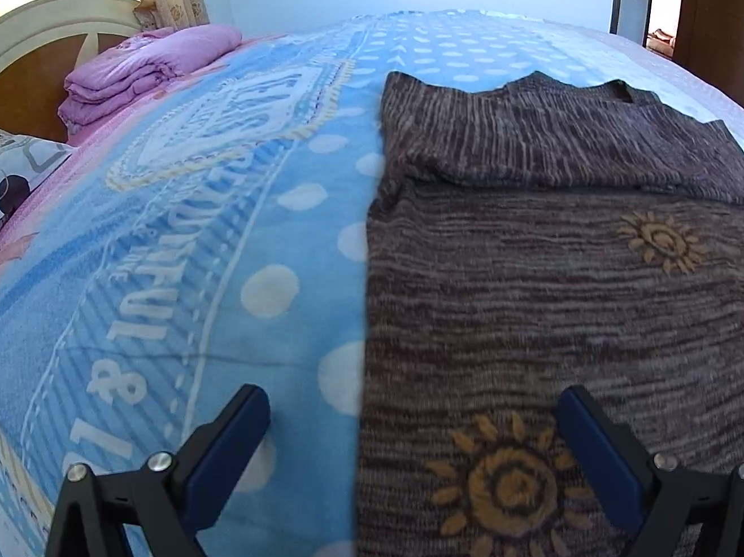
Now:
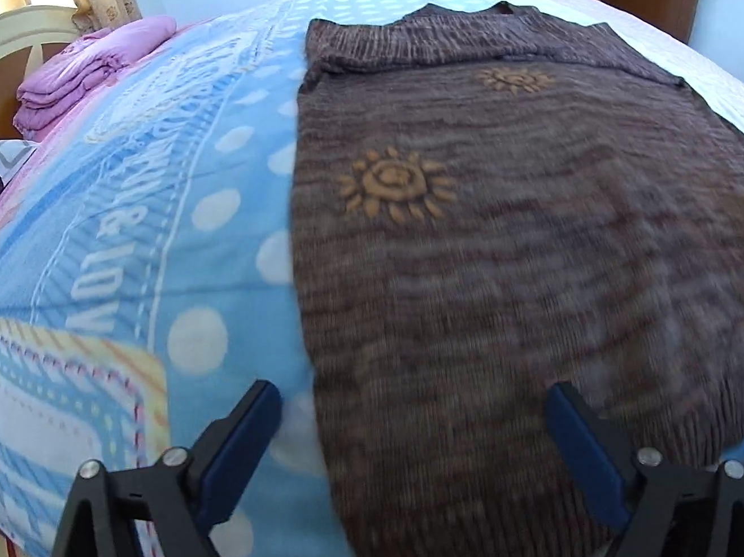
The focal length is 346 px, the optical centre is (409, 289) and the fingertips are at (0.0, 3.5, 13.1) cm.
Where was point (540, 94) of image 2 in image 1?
[696, 280]
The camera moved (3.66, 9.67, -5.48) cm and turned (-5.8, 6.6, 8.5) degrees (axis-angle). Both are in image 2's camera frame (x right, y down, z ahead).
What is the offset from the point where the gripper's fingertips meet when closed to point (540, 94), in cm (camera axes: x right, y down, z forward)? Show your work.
In image 1: (696, 280)
Lens distortion: too large to triangulate
Depth by eye ≈ 20.1 cm
Right of the camera ≈ 9.2 cm
Down from the camera ≈ -13.6 cm
From the fingertips = (right, down, depth) − fingertips = (9.2, -13.6, 20.1) − (0.0, 3.5, 13.1) = (9.2, -17.1, 7.0) cm
Would the fingertips close on that exact spot? no
